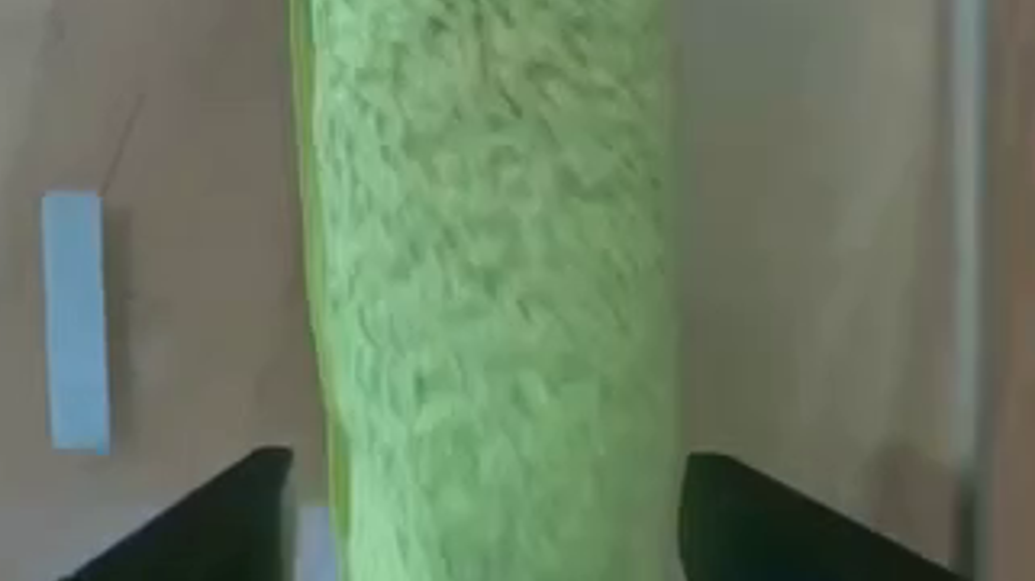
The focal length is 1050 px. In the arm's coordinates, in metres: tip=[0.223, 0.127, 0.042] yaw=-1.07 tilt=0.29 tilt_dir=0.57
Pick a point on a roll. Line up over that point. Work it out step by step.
Roll: at (485, 153)
Spot straight below the gripper: (505, 485)
Gap right in the picture ≈ -0.004 m
Gap up in the picture ≈ 0.037 m
Picture right, in the arm's axes = (cos(yaw), sin(yaw)) = (cos(-1.07), sin(-1.07)) = (0.480, -0.877)
Picture up, in the arm's axes = (-sin(yaw), cos(yaw)) = (0.877, 0.480)
Move = gap right × picture right + gap up × picture up = -0.004 × (0.480, -0.877) + 0.037 × (0.877, 0.480) = (0.031, 0.021) m
Goal = tip + move = (0.223, 0.127) + (0.031, 0.021) = (0.254, 0.148) m
Length of the move = √(0.031² + 0.021²) = 0.037 m
Already lined up (within 0.02 m)? 0.037 ≥ 0.02, so no
